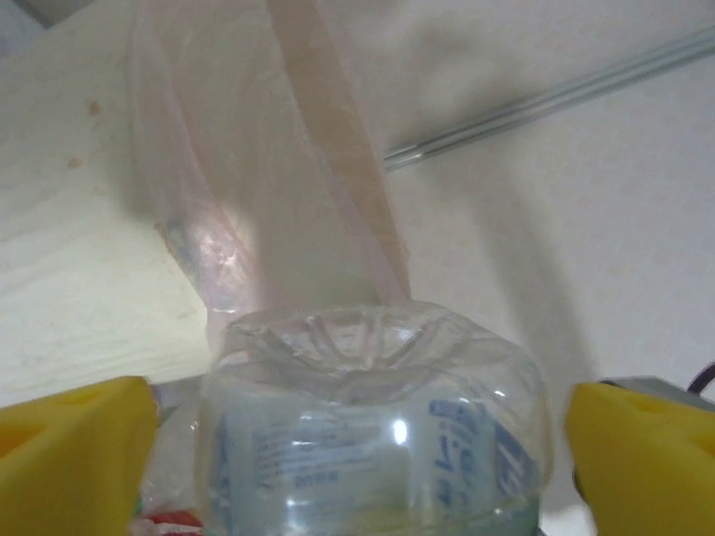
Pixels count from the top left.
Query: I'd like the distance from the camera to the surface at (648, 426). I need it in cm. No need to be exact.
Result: roughly 7 cm
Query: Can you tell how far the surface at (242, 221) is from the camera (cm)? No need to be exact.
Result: roughly 17 cm
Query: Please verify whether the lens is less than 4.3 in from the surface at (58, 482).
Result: yes
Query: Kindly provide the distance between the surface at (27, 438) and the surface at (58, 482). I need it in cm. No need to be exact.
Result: roughly 1 cm
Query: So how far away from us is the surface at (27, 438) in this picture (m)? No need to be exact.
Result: roughly 0.07 m
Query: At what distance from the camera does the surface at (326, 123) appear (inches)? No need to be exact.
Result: roughly 16 in
